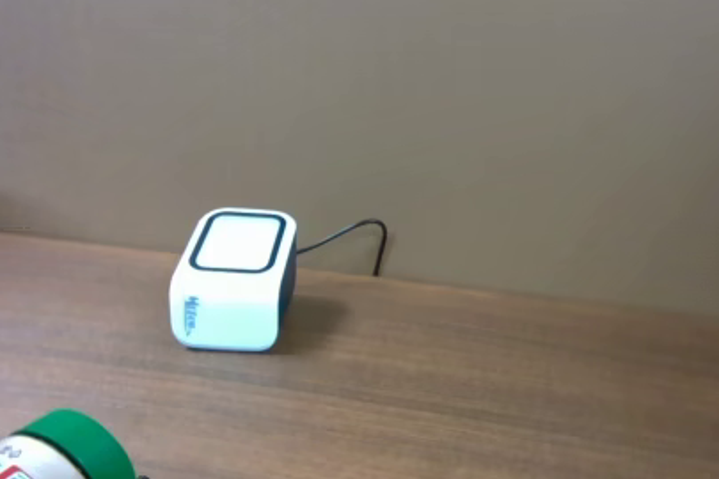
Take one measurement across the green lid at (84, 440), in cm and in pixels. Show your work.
True span ≈ 2.2 cm
Edges: (71, 460), (97, 423)
Span in pixels = √((97 − 71)² + (460 − 423)²) = 45 px
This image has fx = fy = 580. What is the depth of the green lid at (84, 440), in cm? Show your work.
Distance = focal length × true span / span in pixels = 580 × 2.2 / 45 = 28.4 cm
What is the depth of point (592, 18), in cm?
50.9
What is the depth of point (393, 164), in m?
0.591
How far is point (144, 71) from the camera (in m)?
0.582
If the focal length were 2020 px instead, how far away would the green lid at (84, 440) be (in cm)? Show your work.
Distance = focal length × true span / span in pixels = 2020 × 2.2 / 45 = 98.8 cm
